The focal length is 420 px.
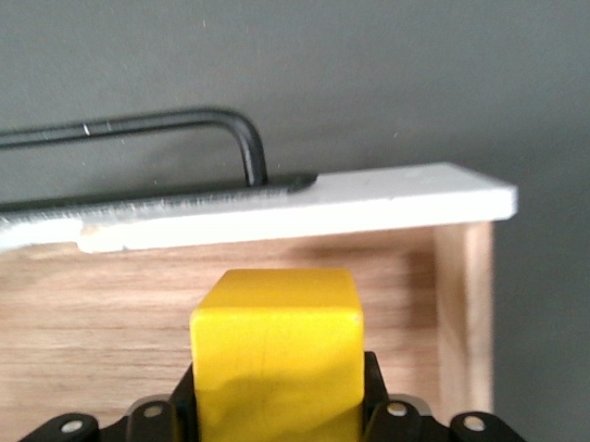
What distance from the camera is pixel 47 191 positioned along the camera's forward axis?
32.8 centimetres

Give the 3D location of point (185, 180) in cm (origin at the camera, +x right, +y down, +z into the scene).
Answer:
(-8.3, -3.0, 32.0)

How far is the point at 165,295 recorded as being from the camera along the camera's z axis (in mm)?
243

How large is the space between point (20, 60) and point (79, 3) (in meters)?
0.06

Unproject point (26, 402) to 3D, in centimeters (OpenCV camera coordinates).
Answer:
(-17.2, 11.6, 26.8)

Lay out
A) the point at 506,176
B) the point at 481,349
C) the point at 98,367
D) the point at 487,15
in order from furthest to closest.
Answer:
the point at 506,176 > the point at 487,15 > the point at 98,367 > the point at 481,349

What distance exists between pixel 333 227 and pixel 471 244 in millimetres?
69

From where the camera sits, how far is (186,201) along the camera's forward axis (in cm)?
15.5

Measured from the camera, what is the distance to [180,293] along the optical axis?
242mm

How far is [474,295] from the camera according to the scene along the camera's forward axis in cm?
17.3

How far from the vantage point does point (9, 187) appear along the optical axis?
32.9 centimetres

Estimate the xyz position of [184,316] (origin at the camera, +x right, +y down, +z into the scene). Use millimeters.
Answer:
(-64, 55, 243)

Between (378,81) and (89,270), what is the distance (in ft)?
0.73

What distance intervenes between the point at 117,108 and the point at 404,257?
0.750ft

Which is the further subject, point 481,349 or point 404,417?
point 481,349

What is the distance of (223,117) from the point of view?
0.542 ft

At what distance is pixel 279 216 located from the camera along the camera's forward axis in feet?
0.44

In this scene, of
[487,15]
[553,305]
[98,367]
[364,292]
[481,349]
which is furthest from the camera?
[553,305]

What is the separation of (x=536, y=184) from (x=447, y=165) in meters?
0.07

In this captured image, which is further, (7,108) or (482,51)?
(7,108)

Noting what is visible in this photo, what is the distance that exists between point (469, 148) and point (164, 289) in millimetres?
230

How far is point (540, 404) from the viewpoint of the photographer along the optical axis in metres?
0.35

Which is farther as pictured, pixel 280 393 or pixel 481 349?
pixel 481 349
